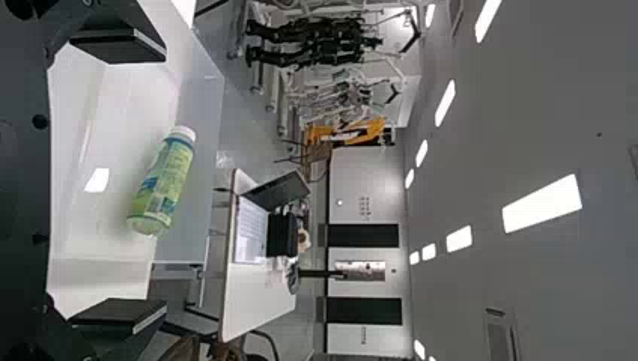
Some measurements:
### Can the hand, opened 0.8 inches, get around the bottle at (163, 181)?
Nope

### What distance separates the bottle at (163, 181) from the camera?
17.9 inches

